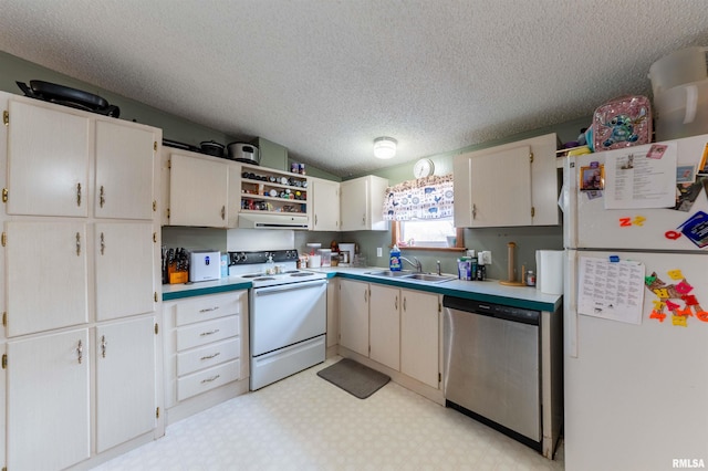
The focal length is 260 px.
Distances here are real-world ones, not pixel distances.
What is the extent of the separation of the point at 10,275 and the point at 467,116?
3.11m

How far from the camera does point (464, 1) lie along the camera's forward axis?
130cm

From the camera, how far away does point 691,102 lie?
1239mm

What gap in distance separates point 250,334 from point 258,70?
2.12 meters

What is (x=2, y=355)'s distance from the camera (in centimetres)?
134

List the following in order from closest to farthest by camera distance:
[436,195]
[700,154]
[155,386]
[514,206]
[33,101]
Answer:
[700,154]
[33,101]
[155,386]
[514,206]
[436,195]

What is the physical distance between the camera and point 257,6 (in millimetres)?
1405

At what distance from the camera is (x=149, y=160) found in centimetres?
180

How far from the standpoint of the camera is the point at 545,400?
5.23 feet

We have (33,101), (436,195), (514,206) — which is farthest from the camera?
(436,195)

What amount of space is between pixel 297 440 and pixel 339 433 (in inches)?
11.1

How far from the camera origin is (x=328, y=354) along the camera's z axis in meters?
2.92

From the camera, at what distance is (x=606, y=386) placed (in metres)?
1.28

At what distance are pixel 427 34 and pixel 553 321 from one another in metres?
1.88

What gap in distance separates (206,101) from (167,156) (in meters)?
0.57

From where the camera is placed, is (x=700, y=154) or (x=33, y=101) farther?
(x=33, y=101)

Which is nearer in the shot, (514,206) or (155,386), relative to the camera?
(155,386)

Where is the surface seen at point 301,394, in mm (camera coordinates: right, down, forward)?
(-452, 1366, 2256)

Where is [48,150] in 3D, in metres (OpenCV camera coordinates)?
(-1.70, -0.47, 1.46)

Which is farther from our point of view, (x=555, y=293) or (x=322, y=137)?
(x=322, y=137)

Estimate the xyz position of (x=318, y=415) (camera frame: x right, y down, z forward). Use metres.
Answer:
(-0.27, 1.36, 1.99)

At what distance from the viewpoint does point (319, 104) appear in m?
2.26

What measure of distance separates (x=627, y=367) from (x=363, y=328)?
1.93m
